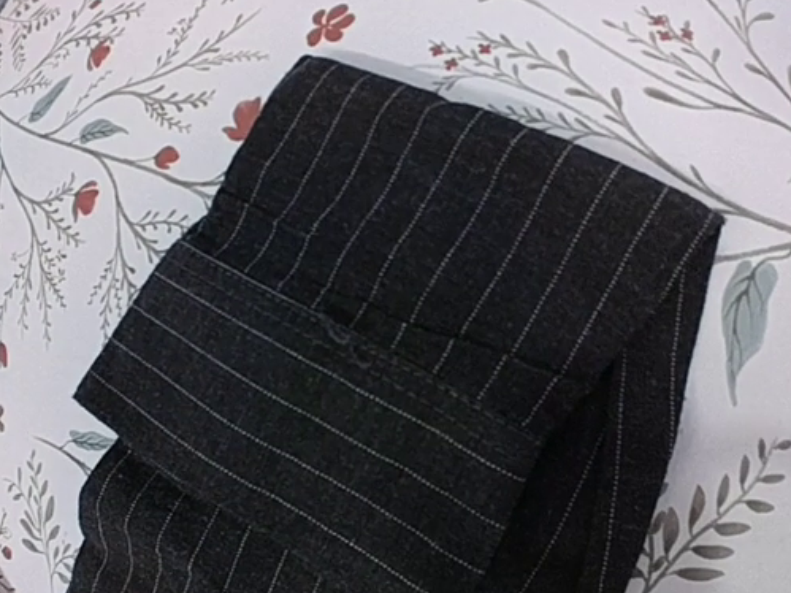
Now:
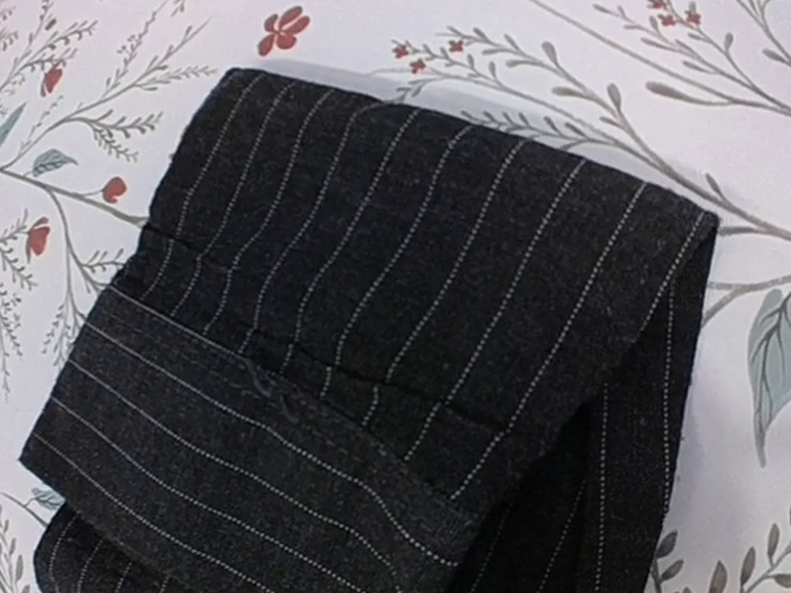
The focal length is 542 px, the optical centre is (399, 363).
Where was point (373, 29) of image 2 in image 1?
[412, 29]
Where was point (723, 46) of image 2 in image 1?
[711, 59]
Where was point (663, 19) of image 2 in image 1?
[661, 35]
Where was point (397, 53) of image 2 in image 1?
[433, 51]
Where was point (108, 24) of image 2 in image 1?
[157, 7]
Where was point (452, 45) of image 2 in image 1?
[481, 47]
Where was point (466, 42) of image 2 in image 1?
[493, 45]
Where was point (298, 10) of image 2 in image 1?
[344, 7]
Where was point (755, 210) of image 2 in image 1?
[730, 195]
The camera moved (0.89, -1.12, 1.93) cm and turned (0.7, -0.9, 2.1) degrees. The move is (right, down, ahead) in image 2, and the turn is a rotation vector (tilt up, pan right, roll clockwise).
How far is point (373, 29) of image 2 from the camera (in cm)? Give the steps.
In image 1: (412, 29)
Lens distortion: too large to triangulate
Depth ≈ 11.7 cm
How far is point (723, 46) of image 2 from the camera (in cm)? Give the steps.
In image 1: (711, 59)
Lens distortion: too large to triangulate
Depth ≈ 8.9 cm
